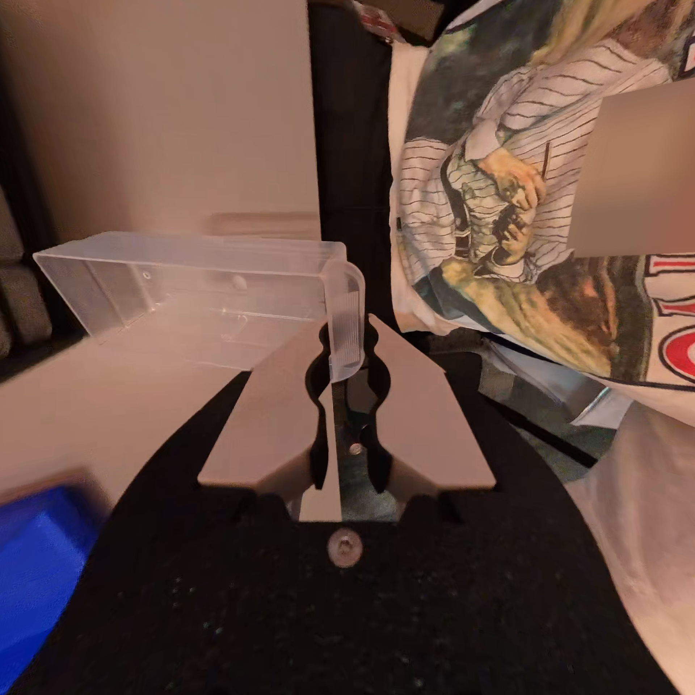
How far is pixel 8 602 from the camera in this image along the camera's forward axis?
0.339 m

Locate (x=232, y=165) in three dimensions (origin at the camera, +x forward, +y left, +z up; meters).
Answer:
(0.275, 0.109, 0.172)

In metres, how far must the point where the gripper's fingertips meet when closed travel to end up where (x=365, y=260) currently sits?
0.265

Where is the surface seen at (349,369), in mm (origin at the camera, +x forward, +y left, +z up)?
(136, -1, -10)

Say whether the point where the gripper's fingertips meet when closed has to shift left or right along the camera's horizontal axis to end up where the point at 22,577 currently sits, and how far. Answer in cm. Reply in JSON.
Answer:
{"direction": "left", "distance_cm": 37.4}

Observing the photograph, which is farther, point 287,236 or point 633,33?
point 287,236

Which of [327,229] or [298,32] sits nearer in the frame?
[298,32]

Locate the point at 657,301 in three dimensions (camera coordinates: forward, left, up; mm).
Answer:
(193, -206, 30)

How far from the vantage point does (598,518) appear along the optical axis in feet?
0.904

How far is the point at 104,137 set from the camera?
24.4cm

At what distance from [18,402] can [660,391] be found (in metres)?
0.544

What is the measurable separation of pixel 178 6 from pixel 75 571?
0.586 meters

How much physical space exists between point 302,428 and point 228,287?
0.122 metres

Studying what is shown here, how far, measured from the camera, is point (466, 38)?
0.271 meters

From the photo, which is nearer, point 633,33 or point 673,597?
point 633,33

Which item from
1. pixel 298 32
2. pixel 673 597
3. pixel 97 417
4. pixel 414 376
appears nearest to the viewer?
pixel 414 376

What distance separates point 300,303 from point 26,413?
0.326 meters

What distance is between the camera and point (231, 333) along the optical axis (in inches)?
6.84

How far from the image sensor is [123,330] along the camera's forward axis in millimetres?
174

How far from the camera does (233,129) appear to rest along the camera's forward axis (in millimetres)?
267

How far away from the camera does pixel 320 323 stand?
0.122 meters

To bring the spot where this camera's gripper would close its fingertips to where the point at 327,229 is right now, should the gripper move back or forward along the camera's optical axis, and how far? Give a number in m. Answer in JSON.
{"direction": "forward", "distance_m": 0.211}

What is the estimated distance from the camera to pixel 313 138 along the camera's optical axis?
0.287 meters

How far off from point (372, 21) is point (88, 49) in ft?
1.069

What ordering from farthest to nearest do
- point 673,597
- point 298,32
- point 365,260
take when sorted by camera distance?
point 365,260, point 298,32, point 673,597

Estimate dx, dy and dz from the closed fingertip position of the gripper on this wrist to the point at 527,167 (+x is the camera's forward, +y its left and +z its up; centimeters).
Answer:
(8.7, -14.8, 13.3)

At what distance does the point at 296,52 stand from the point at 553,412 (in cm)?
187.8
